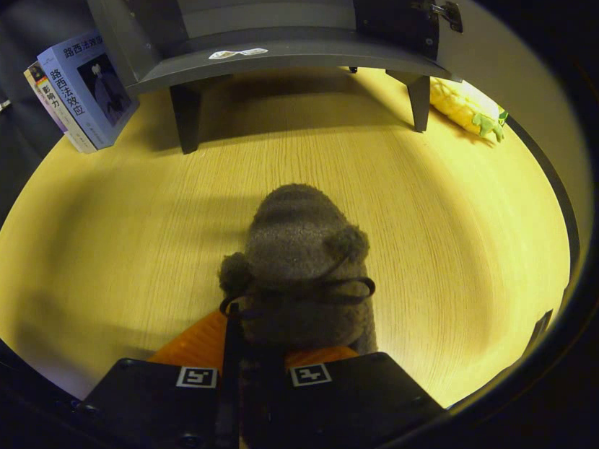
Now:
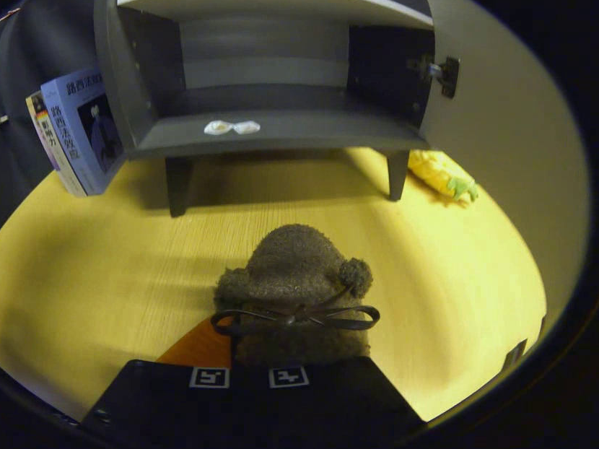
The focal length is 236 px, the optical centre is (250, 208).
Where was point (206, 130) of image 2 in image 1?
[211, 57]
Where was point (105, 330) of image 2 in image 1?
[117, 281]
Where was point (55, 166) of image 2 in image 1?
[62, 128]
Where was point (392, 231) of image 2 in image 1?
[421, 161]
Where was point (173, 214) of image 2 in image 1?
[185, 150]
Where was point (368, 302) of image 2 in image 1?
[403, 234]
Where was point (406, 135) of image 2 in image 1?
[423, 62]
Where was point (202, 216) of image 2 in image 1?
[216, 149]
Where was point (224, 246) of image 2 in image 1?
[241, 178]
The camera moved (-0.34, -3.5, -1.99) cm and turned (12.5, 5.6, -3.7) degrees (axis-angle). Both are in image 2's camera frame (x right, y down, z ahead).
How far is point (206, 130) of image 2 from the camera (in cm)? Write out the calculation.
Same point in image 1: (211, 57)
Lens distortion: too large to triangulate
Depth by eye ≈ 23.2 cm
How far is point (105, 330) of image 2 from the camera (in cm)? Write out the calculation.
Same point in image 1: (117, 281)
Lens distortion: too large to triangulate
Depth by eye ≈ 18.7 cm
